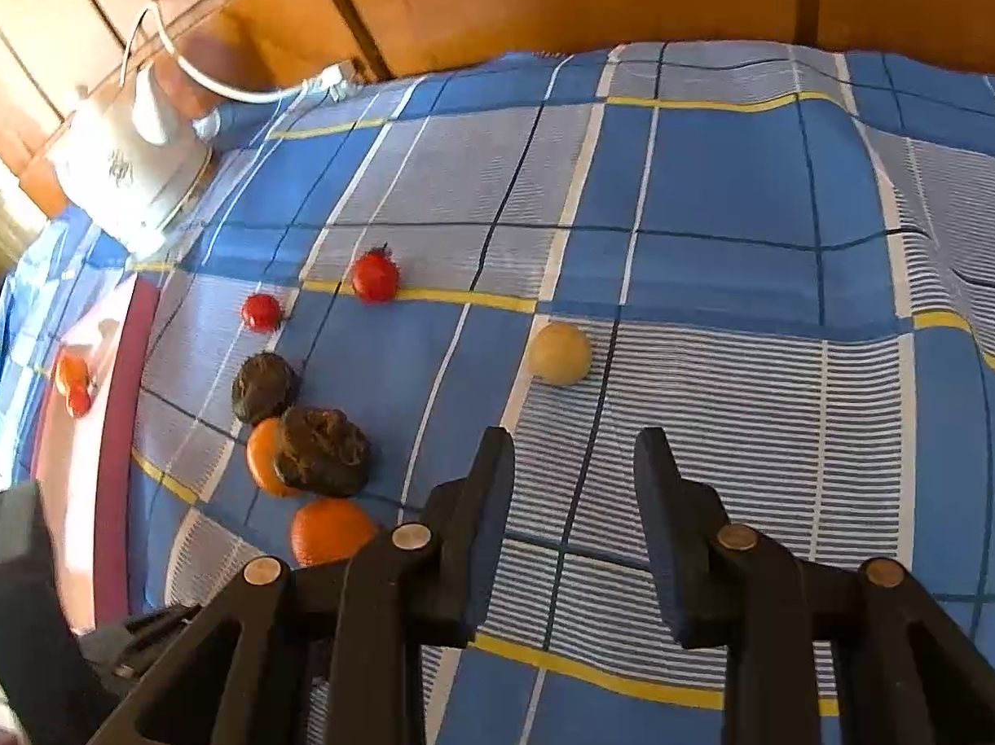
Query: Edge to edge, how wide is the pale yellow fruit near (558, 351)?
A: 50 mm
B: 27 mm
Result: B: 27 mm
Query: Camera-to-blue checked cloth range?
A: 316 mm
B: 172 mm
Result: B: 172 mm
